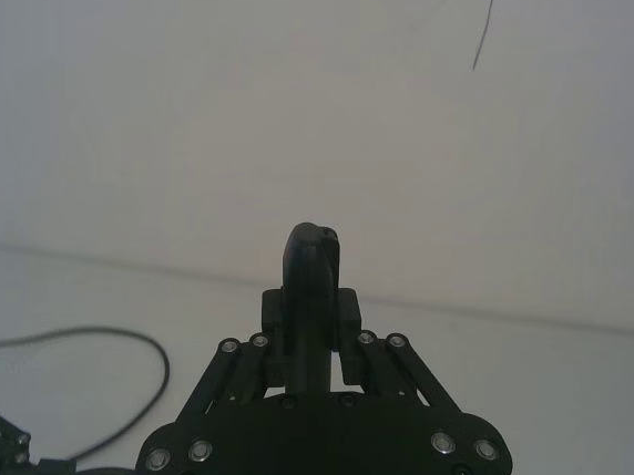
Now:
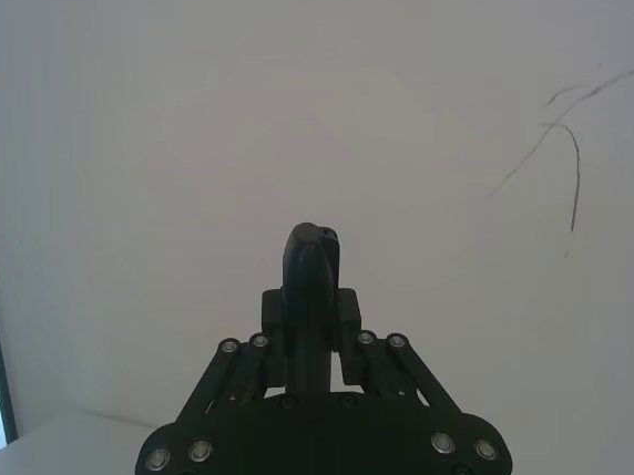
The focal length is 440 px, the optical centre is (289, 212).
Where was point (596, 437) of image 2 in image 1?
[453, 245]
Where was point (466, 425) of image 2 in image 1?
on the gripper
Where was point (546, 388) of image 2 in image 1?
[424, 205]
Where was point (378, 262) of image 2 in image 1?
[297, 83]
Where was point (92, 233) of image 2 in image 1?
out of view
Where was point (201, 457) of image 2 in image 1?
on the gripper
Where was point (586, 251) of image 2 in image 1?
[479, 86]
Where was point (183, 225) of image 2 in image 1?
[91, 28]
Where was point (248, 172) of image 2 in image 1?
out of view
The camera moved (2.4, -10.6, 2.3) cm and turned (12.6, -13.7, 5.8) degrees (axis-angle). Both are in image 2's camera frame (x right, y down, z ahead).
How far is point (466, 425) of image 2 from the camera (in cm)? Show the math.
In image 1: it moves with the camera, so can't triangulate
Depth ≈ 10.5 cm
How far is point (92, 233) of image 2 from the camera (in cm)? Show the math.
In image 1: out of view, so can't triangulate
Depth ≈ 70.7 cm
